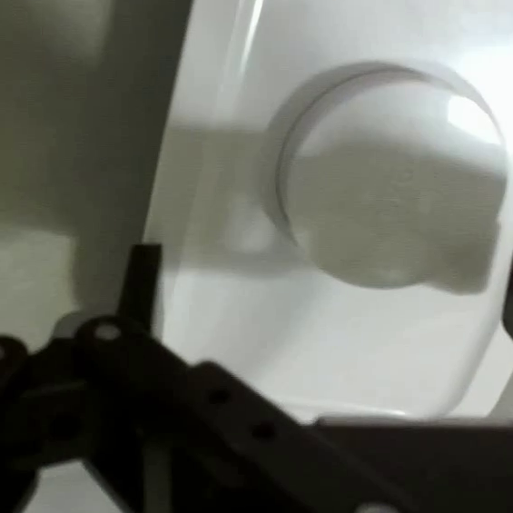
> Tell me if the round knob would slide into a 1 inch opening without touching the sides.
no
> Tell me the distance from the viewpoint to the round knob. Report lengths in inches. Just the number.
6.2
